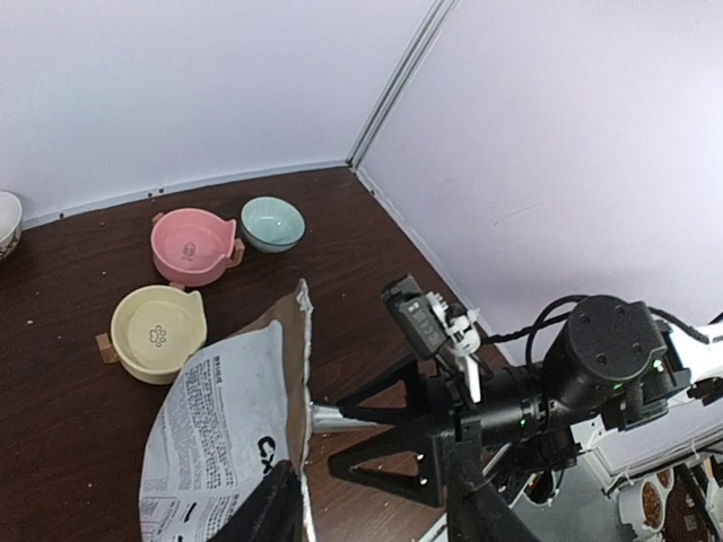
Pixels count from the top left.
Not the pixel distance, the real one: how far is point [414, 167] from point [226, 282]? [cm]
Roughly 51.1 centimetres in a straight line.
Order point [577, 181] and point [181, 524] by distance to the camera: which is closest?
Looks like point [181, 524].
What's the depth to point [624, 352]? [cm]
I'd say 18.1 centimetres.
